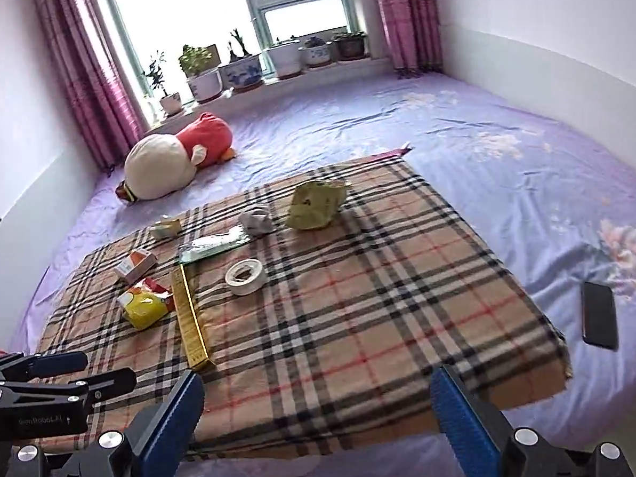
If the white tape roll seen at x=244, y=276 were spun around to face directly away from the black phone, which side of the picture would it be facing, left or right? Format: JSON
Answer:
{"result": "left"}
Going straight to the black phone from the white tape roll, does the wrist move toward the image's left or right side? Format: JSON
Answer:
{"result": "right"}
